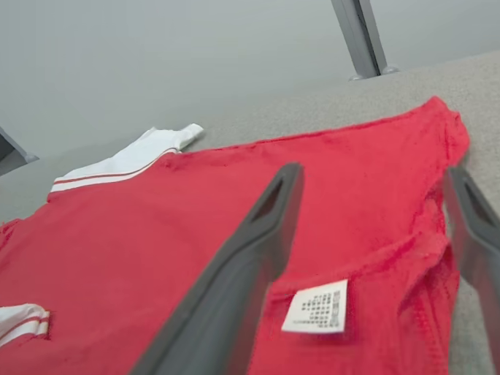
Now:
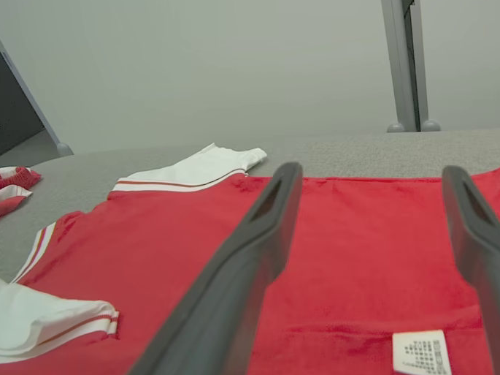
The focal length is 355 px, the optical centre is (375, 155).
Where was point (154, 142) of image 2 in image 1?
[117, 137]
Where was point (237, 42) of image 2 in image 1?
[172, 17]
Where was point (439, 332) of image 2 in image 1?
[344, 281]
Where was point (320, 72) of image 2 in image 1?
[265, 34]
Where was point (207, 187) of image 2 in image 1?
[140, 172]
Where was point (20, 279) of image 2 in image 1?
out of view
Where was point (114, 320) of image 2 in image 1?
[43, 321]
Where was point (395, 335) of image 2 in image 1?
[299, 292]
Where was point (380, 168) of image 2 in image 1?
[314, 123]
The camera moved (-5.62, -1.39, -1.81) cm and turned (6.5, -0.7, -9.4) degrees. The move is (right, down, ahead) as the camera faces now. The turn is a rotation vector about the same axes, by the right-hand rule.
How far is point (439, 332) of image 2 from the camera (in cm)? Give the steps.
Match in image 1: (344, 281)
Lens distortion: small
Corrected for the turn = (344, 281) rotated by (-6.5, 0.7, 9.4) degrees = (322, 321)
Disparity in x = 322 - 439 = -117 px
Pixels from centre = 322 - 375 = -53 px
Depth = (focal length * move right - pixels from centre * move ahead) / disparity = (355 * (-5.62) - (-53) * (-1.81)) / (-117) = (-1995.1 - 95.93) / (-117) = -2091.03 / (-117) = 17.9 cm
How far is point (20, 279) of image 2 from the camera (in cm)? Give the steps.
Match in image 1: out of view, so can't triangulate
Estimated depth ≈ 28.2 cm
